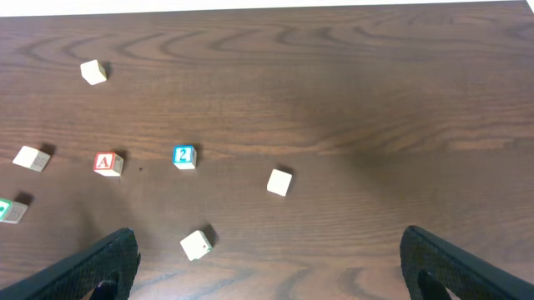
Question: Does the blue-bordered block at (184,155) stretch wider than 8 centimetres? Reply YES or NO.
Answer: NO.

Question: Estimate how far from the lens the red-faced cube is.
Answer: 43.2 centimetres.

